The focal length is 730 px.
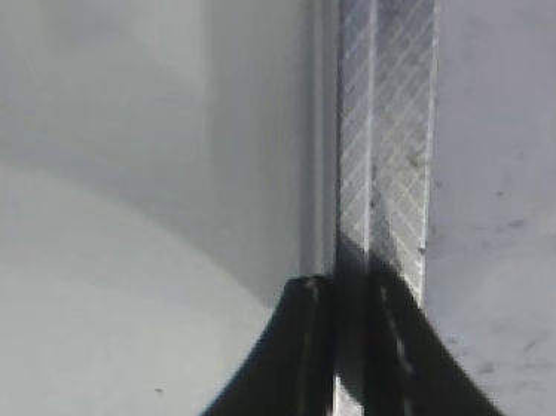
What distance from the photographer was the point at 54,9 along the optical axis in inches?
4.01

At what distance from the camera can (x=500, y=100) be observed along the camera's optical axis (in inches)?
4.32

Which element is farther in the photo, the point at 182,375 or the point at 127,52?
the point at 182,375

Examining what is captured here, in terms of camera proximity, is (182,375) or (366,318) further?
(182,375)

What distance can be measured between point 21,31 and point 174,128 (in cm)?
2.5

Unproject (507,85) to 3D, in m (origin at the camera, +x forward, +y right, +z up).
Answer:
(0.109, 0.035, 0.019)

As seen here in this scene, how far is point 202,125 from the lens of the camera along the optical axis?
0.113 metres

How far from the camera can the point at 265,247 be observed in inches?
4.91

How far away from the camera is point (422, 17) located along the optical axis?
0.101 m

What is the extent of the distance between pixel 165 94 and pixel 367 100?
3.0 centimetres

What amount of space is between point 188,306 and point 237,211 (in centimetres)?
1.9

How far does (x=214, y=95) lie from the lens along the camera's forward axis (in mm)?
111

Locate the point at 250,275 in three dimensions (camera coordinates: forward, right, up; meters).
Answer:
(0.127, -0.005, -0.011)

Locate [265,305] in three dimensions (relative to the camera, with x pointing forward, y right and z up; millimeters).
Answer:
(130, -2, -17)

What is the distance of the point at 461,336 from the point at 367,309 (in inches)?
1.13

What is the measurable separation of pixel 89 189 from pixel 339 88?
0.041 m

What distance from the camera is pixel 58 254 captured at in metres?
0.118

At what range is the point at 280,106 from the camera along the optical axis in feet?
0.374

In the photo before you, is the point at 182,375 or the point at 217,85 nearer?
the point at 217,85

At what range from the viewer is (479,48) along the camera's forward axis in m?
0.106
